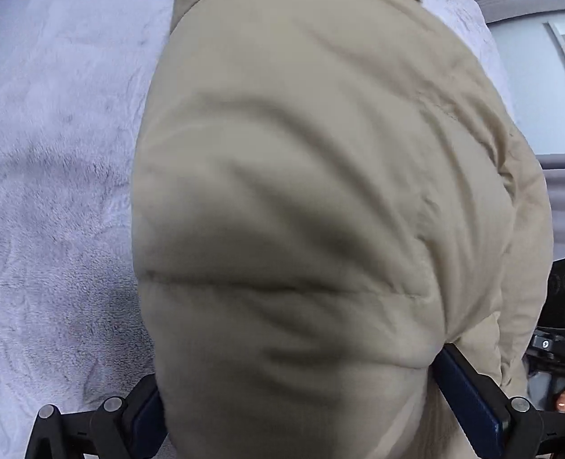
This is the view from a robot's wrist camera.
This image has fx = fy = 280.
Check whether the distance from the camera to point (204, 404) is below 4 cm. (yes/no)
no
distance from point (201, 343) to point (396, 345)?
roughly 52 mm
